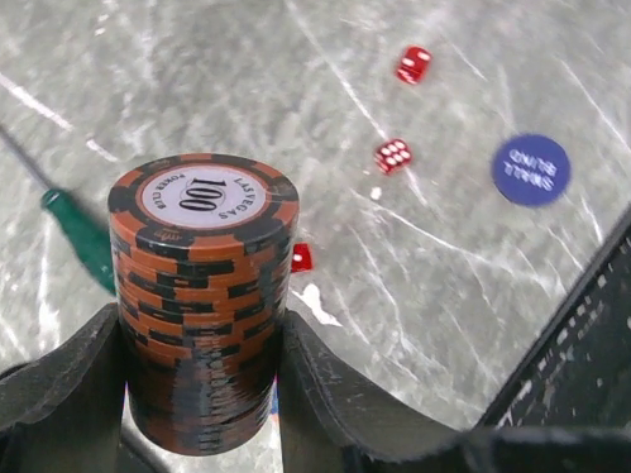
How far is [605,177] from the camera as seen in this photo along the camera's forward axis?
38.3 centimetres

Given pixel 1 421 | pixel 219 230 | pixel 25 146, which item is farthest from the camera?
pixel 25 146

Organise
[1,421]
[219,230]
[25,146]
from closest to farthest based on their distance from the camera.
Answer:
[1,421], [219,230], [25,146]

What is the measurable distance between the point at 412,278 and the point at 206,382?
26.2cm

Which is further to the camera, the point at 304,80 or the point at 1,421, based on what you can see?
the point at 304,80

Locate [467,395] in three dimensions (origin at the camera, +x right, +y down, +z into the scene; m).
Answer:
(0.093, 0.099, 0.355)

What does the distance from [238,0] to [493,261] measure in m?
0.249

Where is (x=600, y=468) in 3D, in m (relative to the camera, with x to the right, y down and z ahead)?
(0.017, 0.014, 0.035)

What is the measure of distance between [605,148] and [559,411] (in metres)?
0.171

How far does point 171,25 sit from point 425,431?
0.375m

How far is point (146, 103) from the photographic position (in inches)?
14.65

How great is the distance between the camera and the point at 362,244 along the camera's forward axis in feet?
1.200

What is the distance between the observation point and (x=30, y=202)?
356 mm

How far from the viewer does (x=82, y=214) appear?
0.344m

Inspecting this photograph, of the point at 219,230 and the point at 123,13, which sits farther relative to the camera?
the point at 123,13

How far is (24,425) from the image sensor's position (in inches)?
2.48

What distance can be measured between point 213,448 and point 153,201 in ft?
0.211

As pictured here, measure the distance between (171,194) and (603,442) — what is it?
9.1 centimetres

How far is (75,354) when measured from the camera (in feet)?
0.320

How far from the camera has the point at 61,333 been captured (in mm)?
343

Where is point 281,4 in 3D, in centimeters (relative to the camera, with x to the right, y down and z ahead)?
(-2.5, -16.3, 38.9)

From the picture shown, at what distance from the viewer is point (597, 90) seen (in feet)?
1.286
